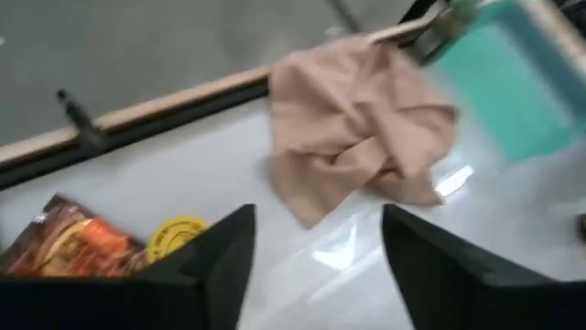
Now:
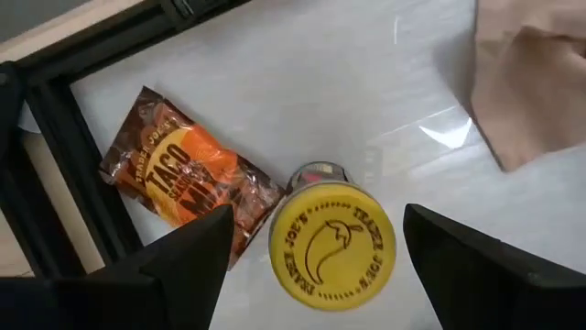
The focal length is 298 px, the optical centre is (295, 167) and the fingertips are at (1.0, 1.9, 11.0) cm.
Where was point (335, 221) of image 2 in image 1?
[182, 232]
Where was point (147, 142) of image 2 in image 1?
[51, 234]
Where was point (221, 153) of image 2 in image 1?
[113, 236]
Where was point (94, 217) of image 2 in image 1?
out of view
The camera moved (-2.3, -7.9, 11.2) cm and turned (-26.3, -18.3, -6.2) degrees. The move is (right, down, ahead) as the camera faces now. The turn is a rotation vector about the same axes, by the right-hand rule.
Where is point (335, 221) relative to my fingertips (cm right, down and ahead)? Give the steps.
In image 1: (182, 232)
Lens distortion: small
Corrected for the turn = (182, 232) rotated by (26.3, 18.3, 6.2) degrees = (284, 85)
Parallax in y = 85 − 221 = -136 px
Pixels from centre = 85 − 167 = -82 px
Depth = (focal length × move down − pixels from centre × move ahead) ÷ parallax = (298 × (-7.9) − (-82) × 11.2) ÷ (-136) = (-2354.2 − (-918.4)) ÷ (-136) = -1435.8 ÷ (-136) = 10.6 cm
Right of the camera = (x − centre x) × depth ÷ focal length = (335 − 295) × 10.6 ÷ 298 = 1.4 cm
Down from the camera = (y − centre y) × depth ÷ focal length = (221 − 167) × 10.6 ÷ 298 = 1.9 cm
From the fingertips = (right, down, depth) − fingertips = (1.4, 1.9, 10.6) − (1.0, 1.9, 11.0) = (0.4, 0.0, -0.4) cm
Between the fingers? yes
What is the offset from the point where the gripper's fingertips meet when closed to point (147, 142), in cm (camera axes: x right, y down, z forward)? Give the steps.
In image 1: (51, 234)
Lens distortion: small
Corrected for the turn = (51, 234) rotated by (26.3, 18.3, 6.2) degrees = (180, 76)
Parallax in y = 76 − 142 = -66 px
Pixels from centre = 76 − 167 = -91 px
Depth = (focal length × move down − pixels from centre × move ahead) ÷ parallax = (298 × (-7.9) − (-91) × 11.2) ÷ (-66) = (-2354.2 − (-1019.2)) ÷ (-66) = -1335 ÷ (-66) = 20.2 cm
Right of the camera = (x − centre x) × depth ÷ focal length = (147 − 295) × 20.2 ÷ 298 = -10.0 cm
Down from the camera = (y − centre y) × depth ÷ focal length = (142 − 167) × 20.2 ÷ 298 = -1.7 cm
From the fingertips = (right, down, depth) − fingertips = (-10.0, -1.7, 20.2) − (1.0, 1.9, 11.0) = (-11.0, -3.6, 9.2) cm
Between the fingers? no
